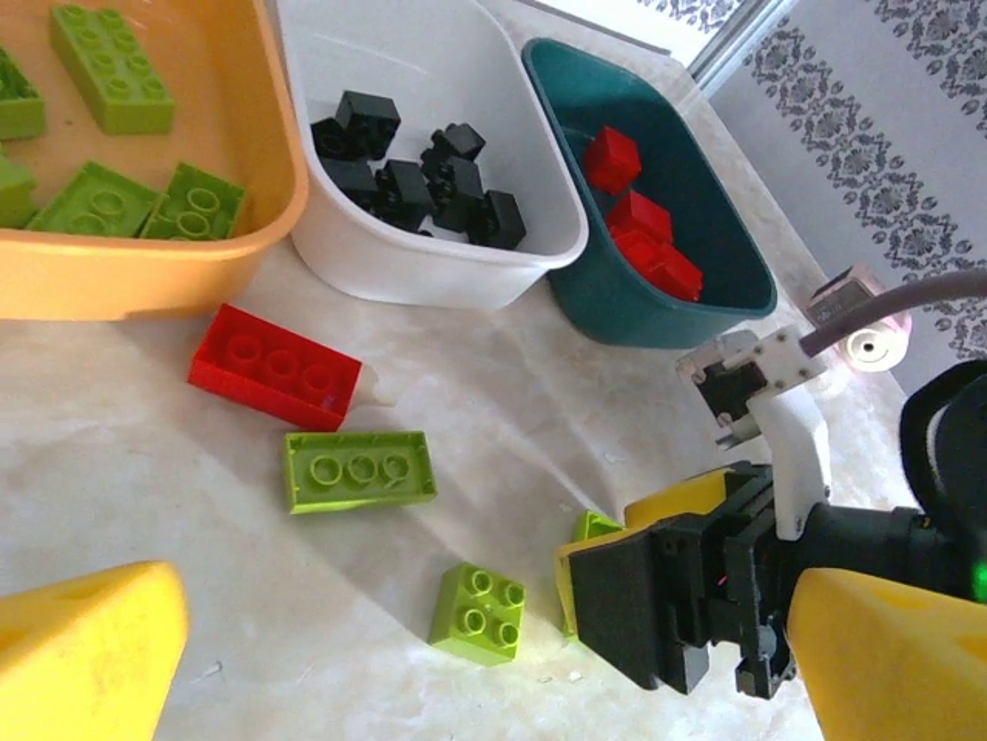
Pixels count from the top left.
Which way is the narrow lime brick at (101, 53) from the hand, and how far along each of the hand's axes? [centimetres] Count right and down and forward as positive.
=> [-18.3, -8.4, +25.0]
which way to nudge the arm for the lime green brick at (336, 471), left or right
=> left
From where this photo was taken, how far away is the lime green brick at (336, 471)? [centimetres]
=> 25.4
